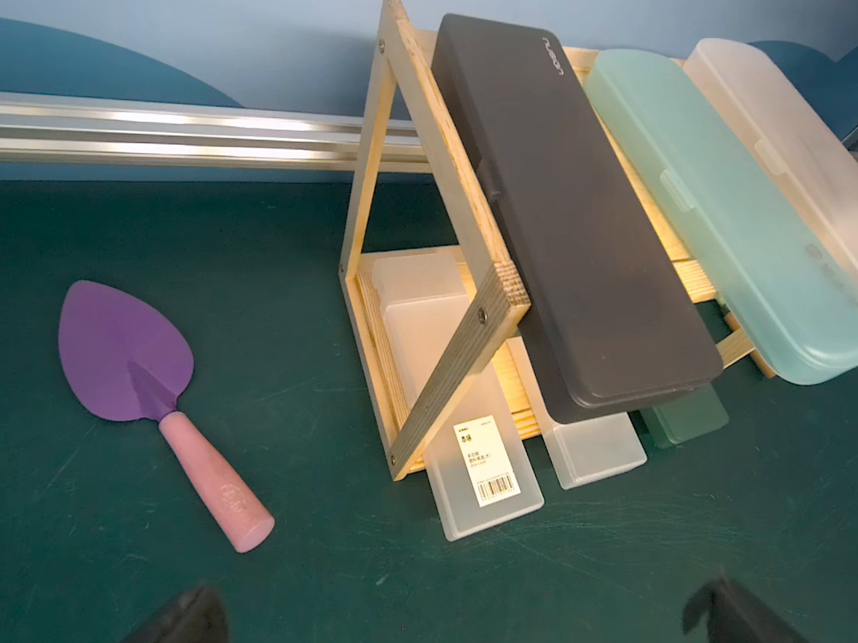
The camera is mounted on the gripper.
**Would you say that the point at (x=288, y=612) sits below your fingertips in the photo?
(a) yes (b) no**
a

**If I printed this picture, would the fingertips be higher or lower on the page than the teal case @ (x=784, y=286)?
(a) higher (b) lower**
b

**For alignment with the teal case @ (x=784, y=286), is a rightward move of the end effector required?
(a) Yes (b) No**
a

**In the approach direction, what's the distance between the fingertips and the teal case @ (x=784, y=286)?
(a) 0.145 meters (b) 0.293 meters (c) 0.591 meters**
a

